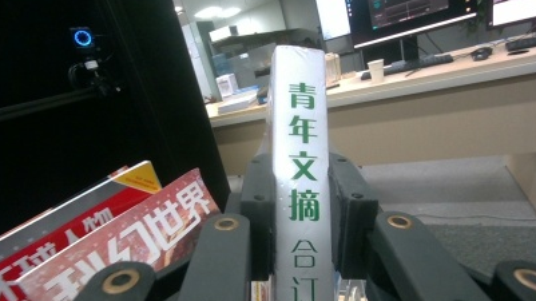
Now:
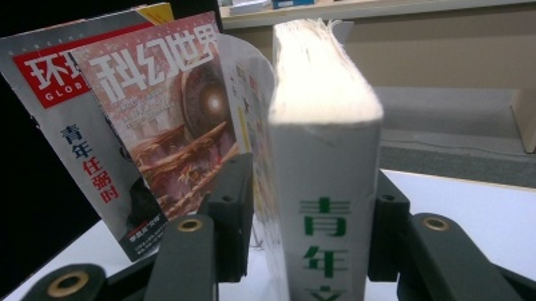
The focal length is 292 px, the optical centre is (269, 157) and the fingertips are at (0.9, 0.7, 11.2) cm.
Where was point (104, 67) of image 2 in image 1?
[65, 285]
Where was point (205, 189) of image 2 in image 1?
out of view
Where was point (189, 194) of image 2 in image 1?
out of view
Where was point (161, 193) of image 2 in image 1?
out of view
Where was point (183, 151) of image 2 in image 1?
out of view
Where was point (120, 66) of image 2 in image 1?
[87, 275]
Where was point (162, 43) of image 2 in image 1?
[139, 226]
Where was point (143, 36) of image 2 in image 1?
[116, 227]
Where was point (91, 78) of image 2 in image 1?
out of view
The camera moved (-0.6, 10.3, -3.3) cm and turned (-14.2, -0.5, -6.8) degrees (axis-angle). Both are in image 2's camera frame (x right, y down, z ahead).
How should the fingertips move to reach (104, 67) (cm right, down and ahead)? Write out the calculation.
Same point in image 1: (65, 285)
Lens distortion: small
Corrected for the turn = (65, 285) rotated by (14.2, 0.5, 6.8) degrees = (73, 183)
Disparity in y = 183 − 67 = 116 px
Pixels from centre = 183 − 157 = 26 px
Depth = (focal length × move down − pixels from centre × move ahead) ÷ disparity = (292 × 10.3 − 26 × (-3.3)) ÷ 116 = (3007.6 − (-85.8)) ÷ 116 = 3093.4 ÷ 116 = 26.7 cm
Right of the camera = (x − centre x) × depth ÷ focal length = (104 − 269) × 26.7 ÷ 292 = -15.1 cm
Down from the camera = (y − centre y) × depth ÷ focal length = (67 − 157) × 26.7 ÷ 292 = -8.2 cm
From the fingertips = (right, down, depth) − fingertips = (-15.1, -8.2, 26.7) − (0.9, 0.7, 11.2) = (-16.0, -8.9, 15.5) cm
Between the fingers? no
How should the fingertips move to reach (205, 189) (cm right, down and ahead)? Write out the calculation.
Same point in image 1: out of view, so can't triangulate
Depth ≈ 35.4 cm
Right of the camera = (x − centre x) × depth ÷ focal length = (205 − 269) × 35.4 ÷ 292 = -7.8 cm
Down from the camera = (y − centre y) × depth ÷ focal length = (189 − 157) × 35.4 ÷ 292 = 3.9 cm
From the fingertips = (right, down, depth) − fingertips = (-7.8, 3.9, 35.4) − (0.9, 0.7, 11.2) = (-8.7, 3.2, 24.2) cm
Between the fingers? no
